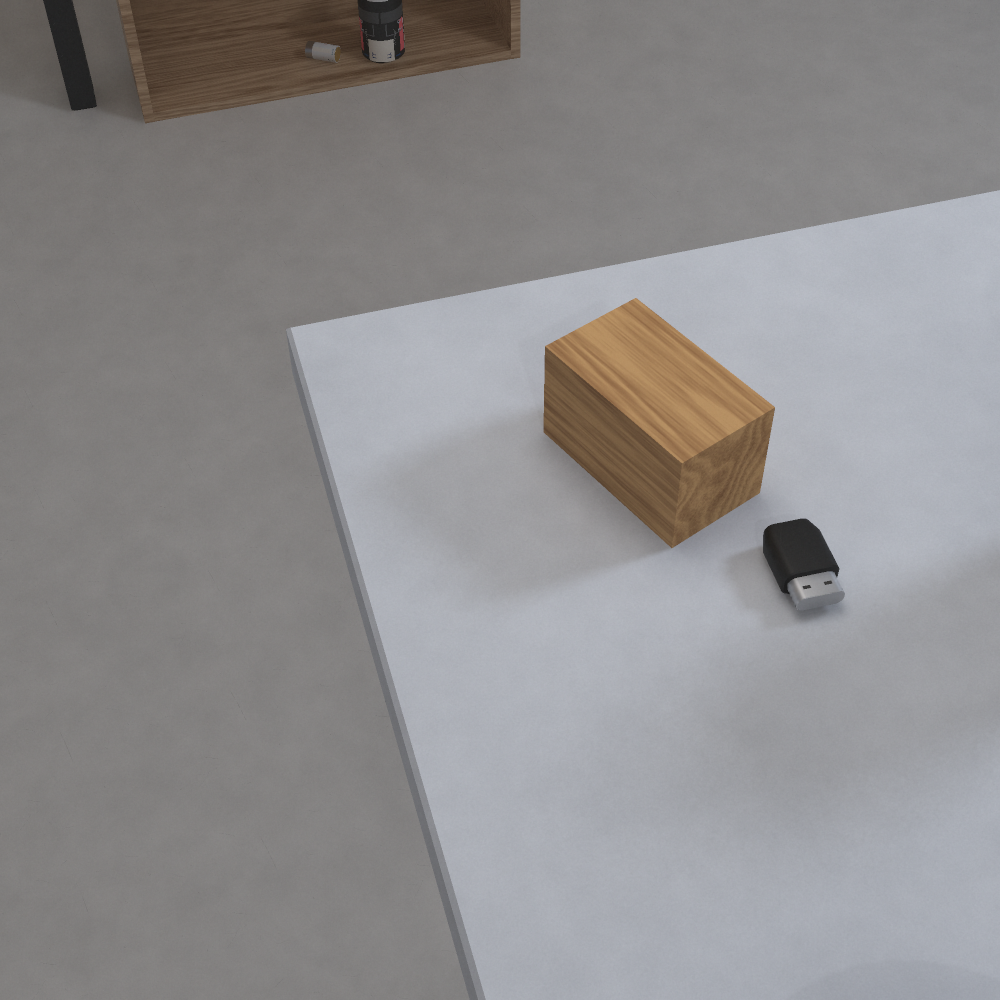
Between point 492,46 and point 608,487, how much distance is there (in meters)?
1.952

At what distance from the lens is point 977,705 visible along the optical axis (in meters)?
0.503

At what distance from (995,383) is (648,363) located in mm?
157

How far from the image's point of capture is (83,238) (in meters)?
2.092

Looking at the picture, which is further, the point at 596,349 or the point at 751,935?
the point at 596,349

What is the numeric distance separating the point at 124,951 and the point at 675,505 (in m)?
1.036

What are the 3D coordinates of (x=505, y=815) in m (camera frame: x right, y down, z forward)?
(0.002, 0.100, 0.477)

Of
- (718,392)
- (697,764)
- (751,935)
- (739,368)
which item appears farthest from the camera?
(739,368)

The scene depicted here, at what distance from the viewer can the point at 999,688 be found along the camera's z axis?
19.98 inches

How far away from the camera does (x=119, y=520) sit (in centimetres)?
174.2

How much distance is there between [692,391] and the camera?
1.770 ft

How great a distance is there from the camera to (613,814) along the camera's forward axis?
1.564 feet

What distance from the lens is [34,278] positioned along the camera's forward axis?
2.035m

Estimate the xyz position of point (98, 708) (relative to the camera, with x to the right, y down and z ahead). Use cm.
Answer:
(-42.0, 21.8, 156.8)

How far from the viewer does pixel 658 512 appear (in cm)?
54.5

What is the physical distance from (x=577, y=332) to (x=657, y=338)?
0.098 ft

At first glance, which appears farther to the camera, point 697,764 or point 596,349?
point 596,349

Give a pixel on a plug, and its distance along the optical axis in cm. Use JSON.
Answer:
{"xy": [802, 563], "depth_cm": 52.9}
